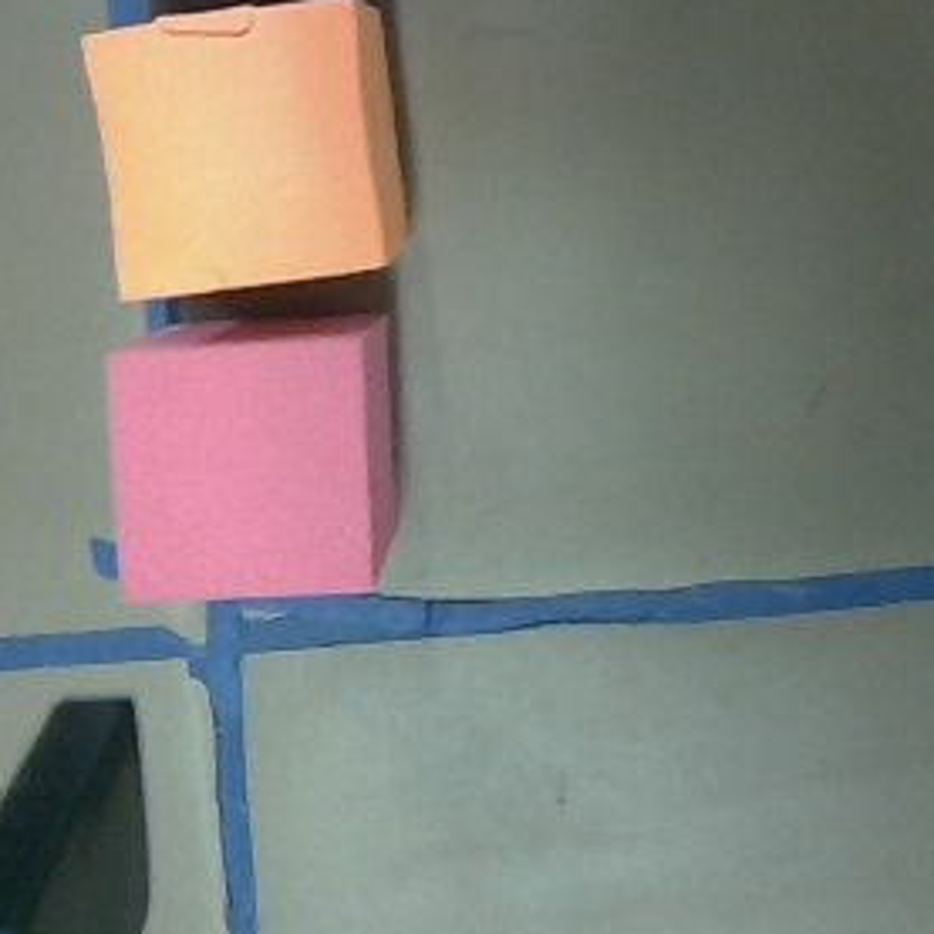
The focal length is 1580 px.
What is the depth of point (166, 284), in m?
0.356
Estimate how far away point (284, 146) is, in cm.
34.8
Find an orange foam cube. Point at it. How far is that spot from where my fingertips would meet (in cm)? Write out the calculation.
Where the fingertips would meet: pixel (616, 715), depth ≈ 15.9 cm
Orange foam cube: pixel (241, 146), depth ≈ 34.8 cm
Ahead = object depth − fingertip depth = 34.8 − 15.9 = 18.9 cm
Right of the fingertips ≈ -6.9 cm
Down from the fingertips ≈ -8.0 cm
Distance = √(ahead² + right² + down²) = √(18.9² + (-6.9)² + (-8.0)²) = 21.7 cm
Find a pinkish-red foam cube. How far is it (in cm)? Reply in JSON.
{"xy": [254, 450], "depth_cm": 36.0}
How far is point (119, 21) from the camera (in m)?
0.402
